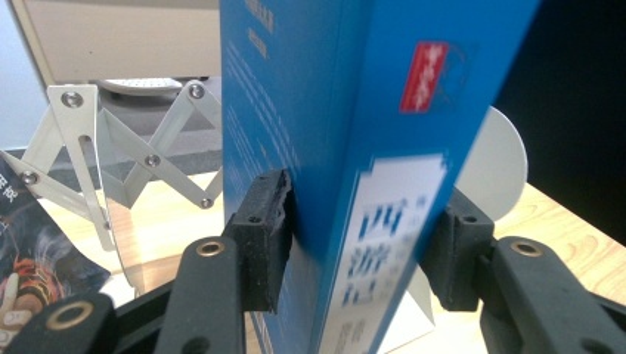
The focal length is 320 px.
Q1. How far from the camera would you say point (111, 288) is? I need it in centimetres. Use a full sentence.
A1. The estimated depth of point (111, 288) from the camera is 24.4 centimetres.

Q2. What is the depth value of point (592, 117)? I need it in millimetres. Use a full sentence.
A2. The distance between the lens and point (592, 117) is 697 millimetres.

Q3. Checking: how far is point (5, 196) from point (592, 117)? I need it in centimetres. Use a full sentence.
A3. The segment joining point (5, 196) and point (592, 117) has a length of 95.2 centimetres.

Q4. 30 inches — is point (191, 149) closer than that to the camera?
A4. no

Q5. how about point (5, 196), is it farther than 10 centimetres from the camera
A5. yes

